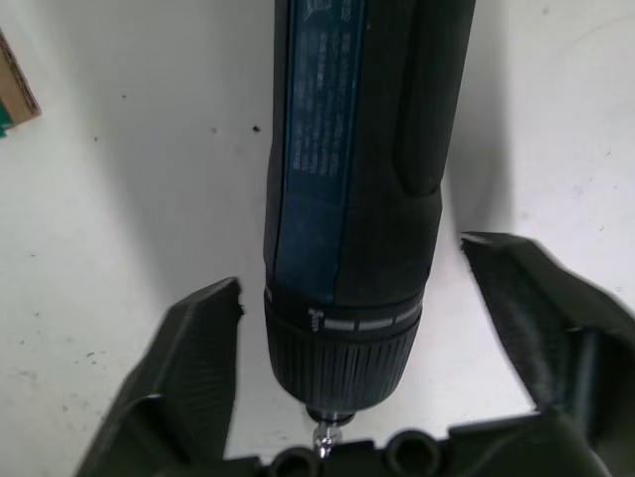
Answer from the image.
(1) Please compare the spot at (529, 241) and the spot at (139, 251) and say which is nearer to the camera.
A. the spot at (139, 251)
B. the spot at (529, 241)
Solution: B.
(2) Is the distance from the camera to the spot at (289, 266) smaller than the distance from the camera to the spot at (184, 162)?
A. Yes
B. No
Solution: A.
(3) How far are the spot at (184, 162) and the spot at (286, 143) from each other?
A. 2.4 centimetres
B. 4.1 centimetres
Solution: B.
